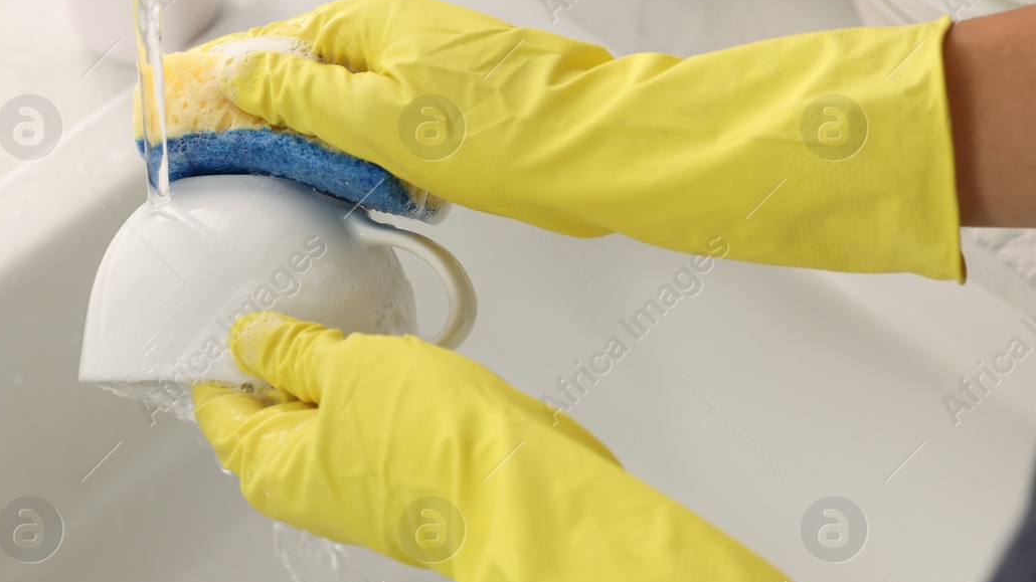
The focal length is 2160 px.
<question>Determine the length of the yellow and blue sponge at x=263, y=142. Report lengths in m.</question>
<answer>0.108 m</answer>
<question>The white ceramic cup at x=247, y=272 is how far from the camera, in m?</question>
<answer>0.681 m</answer>
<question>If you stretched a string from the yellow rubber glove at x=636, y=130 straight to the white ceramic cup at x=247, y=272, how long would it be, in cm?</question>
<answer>13.6 cm</answer>
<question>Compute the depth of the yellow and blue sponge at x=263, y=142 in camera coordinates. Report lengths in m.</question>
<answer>0.711 m</answer>
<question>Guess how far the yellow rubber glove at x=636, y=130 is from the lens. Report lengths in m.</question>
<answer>0.702 m</answer>
